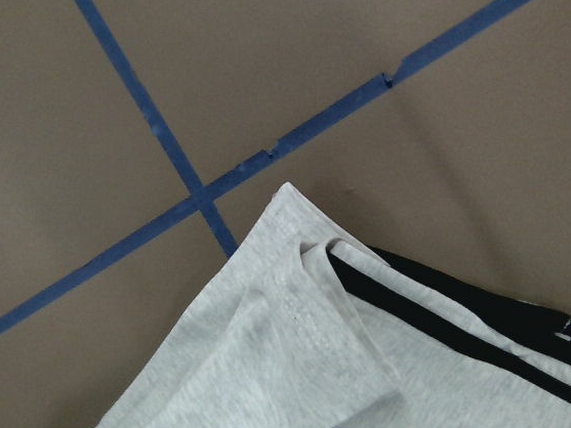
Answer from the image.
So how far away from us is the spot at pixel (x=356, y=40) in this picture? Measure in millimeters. Roughly 251 millimeters.
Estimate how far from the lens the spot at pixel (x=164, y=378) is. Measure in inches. Roughly 11.1 inches.
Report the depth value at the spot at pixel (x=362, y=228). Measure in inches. Roughly 10.3 inches.
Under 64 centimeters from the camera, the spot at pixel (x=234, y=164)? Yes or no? Yes.
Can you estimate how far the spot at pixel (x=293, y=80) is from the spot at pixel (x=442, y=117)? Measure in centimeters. Roughly 8.1 centimeters.
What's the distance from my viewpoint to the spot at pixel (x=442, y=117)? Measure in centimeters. Roughly 24.8 centimeters.
